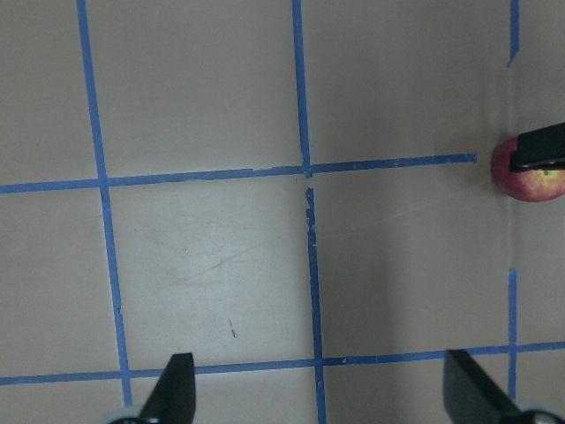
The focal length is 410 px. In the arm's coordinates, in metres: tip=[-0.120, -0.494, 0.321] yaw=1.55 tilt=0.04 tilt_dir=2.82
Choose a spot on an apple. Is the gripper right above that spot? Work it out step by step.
Apple: at (531, 185)
Spot straight below the gripper: (294, 240)
Offset right in the picture ≈ 0.242 m
Offset up in the picture ≈ 0.060 m
Picture right, in the arm's axes = (cos(yaw), sin(yaw)) = (cos(1.55), sin(1.55)) = (0.021, 1.000)
Picture up, in the arm's axes = (-sin(yaw), cos(yaw)) = (-1.000, 0.021)
Move = offset right × picture right + offset up × picture up = 0.242 × (0.021, 1.000) + 0.060 × (-1.000, 0.021) = (-0.055, 0.243) m
Target = tip + move = (-0.120, -0.494) + (-0.055, 0.243) = (-0.175, -0.251) m
Length of the move = √((-0.055)² + 0.243²) = 0.249 m
Lined up (within 0.02 m)? 0.249 ≥ 0.02, so no
